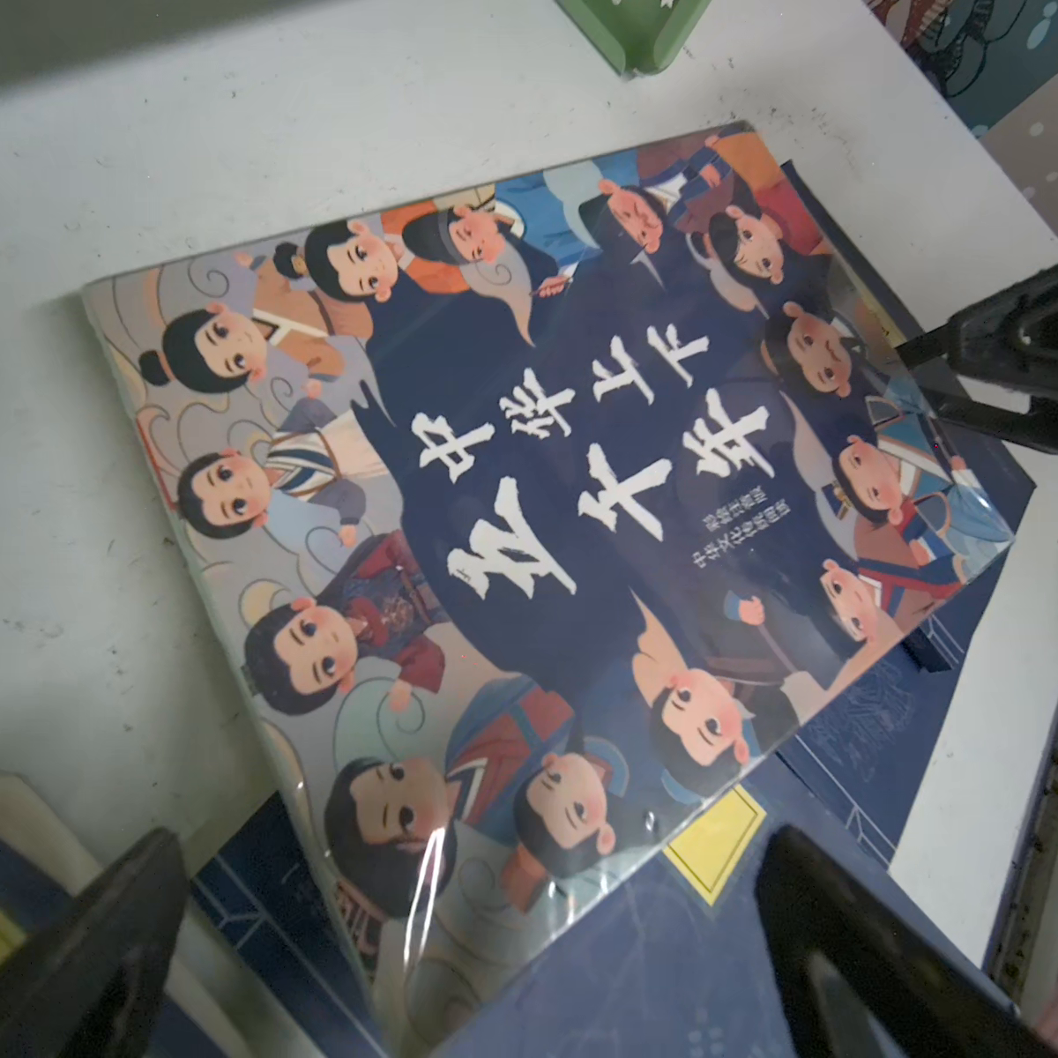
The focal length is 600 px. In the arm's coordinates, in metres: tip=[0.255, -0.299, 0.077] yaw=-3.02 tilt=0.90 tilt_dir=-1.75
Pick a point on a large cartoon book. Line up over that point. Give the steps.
Large cartoon book: pixel (569, 490)
Where the gripper would land: (410, 841)
Offset right in the picture: about 0.040 m
Offset up in the picture: about 0.077 m
Picture right, in the arm's axes = (cos(yaw), sin(yaw)) = (cos(-3.02), sin(-3.02)) = (-0.993, -0.121)
Picture up, in the arm's axes = (-sin(yaw), cos(yaw)) = (0.121, -0.993)
Move = offset right * picture right + offset up * picture up = 0.040 * (-0.993, -0.121) + 0.077 * (0.121, -0.993) = (-0.030, -0.081) m
Target = tip + move = (0.255, -0.299) + (-0.030, -0.081) = (0.225, -0.380) m
Length of the move = sqrt((-0.030)^2 + (-0.081)^2) = 0.086 m
Already lined up (within 0.02 m)? 0.086 >= 0.02, so no
